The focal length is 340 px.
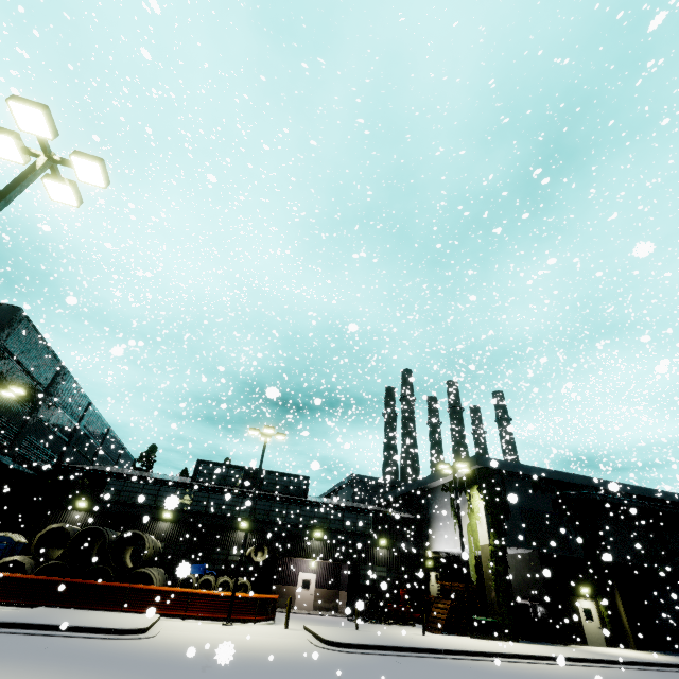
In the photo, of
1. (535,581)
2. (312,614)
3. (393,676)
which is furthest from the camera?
(312,614)

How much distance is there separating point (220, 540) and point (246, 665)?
18.0 meters

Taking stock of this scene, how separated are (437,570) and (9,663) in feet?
117

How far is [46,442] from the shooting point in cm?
2908

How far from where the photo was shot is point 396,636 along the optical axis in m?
17.9

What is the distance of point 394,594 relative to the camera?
28.0m

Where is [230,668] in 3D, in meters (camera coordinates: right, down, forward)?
(-3.25, 9.84, 10.14)

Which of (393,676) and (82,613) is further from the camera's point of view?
(82,613)

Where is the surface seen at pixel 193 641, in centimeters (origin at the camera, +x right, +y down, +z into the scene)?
(-573, 1186, 1334)

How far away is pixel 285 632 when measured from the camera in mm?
16594

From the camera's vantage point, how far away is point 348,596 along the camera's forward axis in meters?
27.0

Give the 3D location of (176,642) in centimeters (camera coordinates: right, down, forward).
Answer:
(-618, 1149, 1288)

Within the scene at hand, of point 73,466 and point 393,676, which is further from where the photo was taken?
point 73,466

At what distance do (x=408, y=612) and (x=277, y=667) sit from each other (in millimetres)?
20298

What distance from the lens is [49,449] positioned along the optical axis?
29.8m

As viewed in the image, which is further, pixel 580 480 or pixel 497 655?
pixel 580 480

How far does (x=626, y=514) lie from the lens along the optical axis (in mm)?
28047

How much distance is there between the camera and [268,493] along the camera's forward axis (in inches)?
1182

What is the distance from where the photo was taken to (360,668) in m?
11.7

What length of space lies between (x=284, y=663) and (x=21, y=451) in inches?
1069

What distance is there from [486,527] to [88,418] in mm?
38686

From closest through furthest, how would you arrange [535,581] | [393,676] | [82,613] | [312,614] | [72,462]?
[393,676] → [82,613] → [535,581] → [312,614] → [72,462]

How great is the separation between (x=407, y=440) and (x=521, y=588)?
13.4 metres
